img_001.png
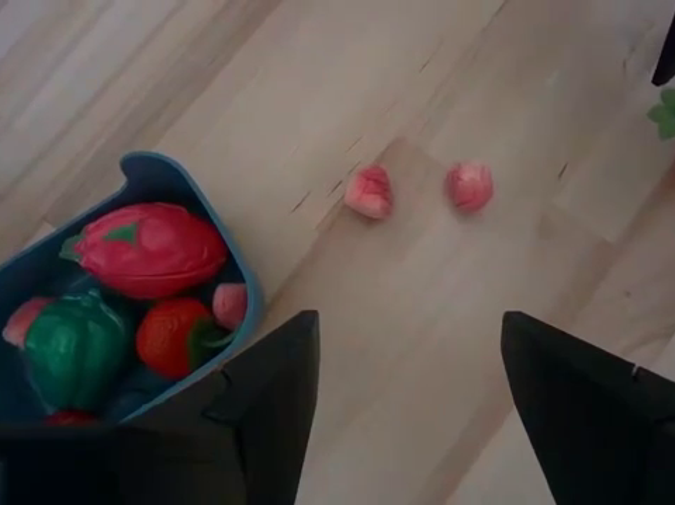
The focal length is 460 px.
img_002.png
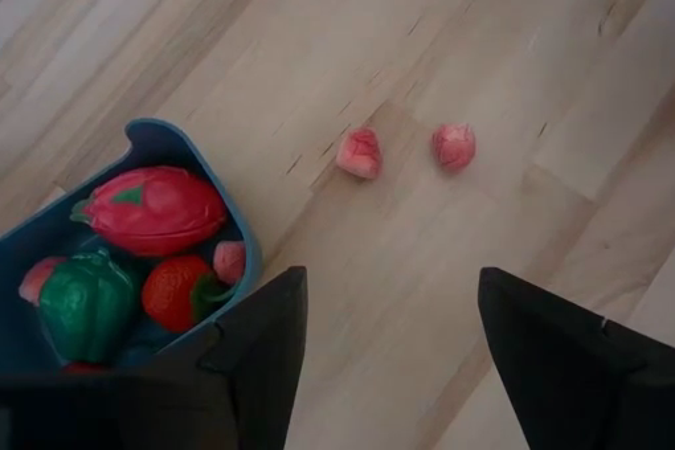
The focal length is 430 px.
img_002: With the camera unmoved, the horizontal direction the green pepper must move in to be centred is right.
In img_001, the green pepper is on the left.
